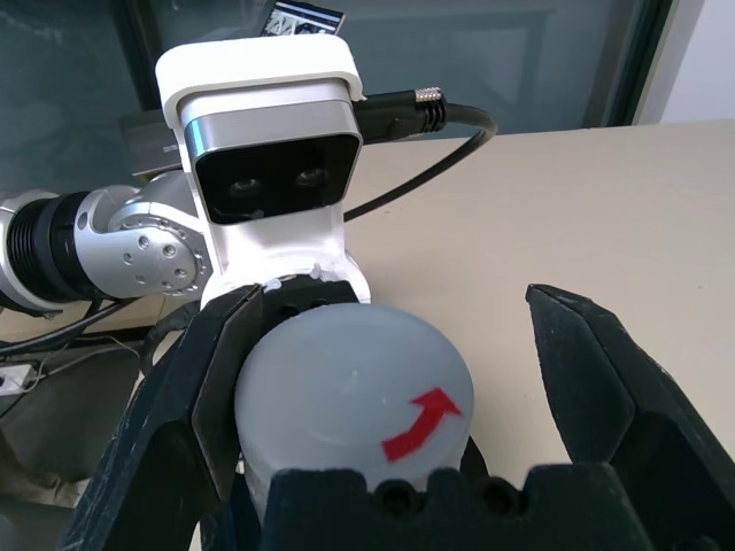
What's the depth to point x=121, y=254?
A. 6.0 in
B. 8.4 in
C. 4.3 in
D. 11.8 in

B

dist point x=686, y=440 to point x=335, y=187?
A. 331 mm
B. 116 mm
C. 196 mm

B

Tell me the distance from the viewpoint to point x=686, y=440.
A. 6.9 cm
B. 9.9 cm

A

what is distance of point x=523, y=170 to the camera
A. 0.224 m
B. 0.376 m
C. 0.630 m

C

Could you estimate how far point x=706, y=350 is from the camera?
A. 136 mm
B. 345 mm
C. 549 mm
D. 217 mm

B

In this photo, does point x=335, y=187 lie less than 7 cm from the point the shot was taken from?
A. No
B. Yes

A

